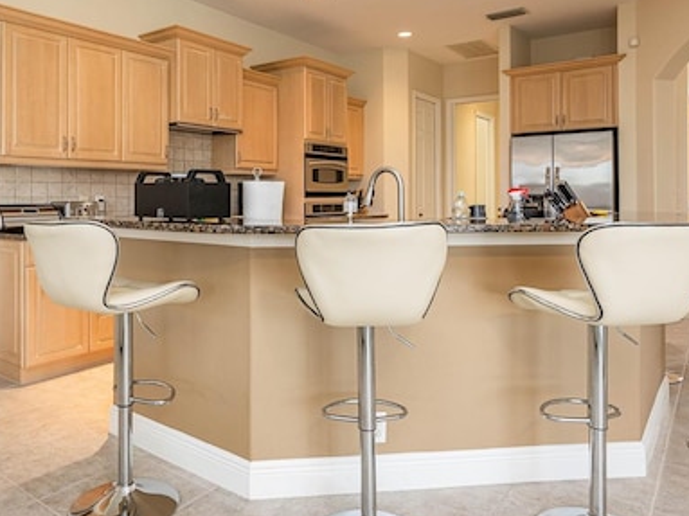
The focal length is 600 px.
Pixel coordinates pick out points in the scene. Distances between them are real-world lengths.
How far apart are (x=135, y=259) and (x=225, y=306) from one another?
0.66 metres

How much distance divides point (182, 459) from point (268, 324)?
2.42 ft

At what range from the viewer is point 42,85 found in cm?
367

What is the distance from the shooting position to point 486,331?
2331mm

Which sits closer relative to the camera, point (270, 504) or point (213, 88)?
point (270, 504)

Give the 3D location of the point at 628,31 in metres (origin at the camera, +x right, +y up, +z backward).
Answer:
(2.55, 2.05, -5.62)

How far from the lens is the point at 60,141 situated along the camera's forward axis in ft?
12.4

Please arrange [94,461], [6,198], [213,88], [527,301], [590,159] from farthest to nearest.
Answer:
[590,159]
[213,88]
[6,198]
[94,461]
[527,301]

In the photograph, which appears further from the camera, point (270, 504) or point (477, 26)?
point (477, 26)

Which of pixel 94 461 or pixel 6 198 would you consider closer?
pixel 94 461

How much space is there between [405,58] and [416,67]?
28 cm

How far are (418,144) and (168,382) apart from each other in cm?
542

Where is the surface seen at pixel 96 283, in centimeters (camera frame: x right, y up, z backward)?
(-79, -8, -184)

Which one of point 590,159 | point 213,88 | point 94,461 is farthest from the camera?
point 590,159

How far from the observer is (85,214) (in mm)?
4083

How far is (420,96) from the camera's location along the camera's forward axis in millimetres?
7210

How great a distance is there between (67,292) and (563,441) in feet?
6.37

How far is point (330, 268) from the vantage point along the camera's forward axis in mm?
1647

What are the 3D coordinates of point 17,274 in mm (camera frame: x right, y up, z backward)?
(-1955, -97, -3401)

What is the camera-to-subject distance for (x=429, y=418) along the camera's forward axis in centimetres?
231

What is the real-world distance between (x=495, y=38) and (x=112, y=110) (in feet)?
14.0

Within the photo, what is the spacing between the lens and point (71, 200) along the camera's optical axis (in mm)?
4153

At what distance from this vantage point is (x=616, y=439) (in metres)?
2.44
